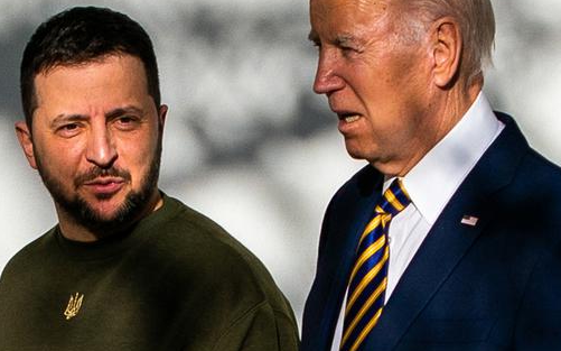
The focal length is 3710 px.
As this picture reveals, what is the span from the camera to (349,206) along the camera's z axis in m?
6.94

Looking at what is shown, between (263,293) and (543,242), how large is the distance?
0.76 meters

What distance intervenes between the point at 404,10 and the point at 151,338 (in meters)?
0.99

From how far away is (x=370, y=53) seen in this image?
21.6 feet

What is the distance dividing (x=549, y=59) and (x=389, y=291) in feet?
2.18

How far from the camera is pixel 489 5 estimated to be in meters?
6.76

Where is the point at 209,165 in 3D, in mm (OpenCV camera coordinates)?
(-139, -20, 7296)

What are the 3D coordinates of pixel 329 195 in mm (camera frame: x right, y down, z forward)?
(94, 39, 7098)

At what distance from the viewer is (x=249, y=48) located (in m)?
7.30

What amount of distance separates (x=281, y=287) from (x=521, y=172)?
77 centimetres

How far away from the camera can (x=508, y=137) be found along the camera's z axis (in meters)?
6.54

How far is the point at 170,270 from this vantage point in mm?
7174

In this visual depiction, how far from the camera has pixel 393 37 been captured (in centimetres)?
653

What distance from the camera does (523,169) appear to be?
6.49 m

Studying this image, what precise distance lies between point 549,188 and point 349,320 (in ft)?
1.43

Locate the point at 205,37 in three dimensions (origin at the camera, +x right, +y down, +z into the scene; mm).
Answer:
(-149, -274, 7384)

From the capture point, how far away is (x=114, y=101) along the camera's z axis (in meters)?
7.22

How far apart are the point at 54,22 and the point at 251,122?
47cm
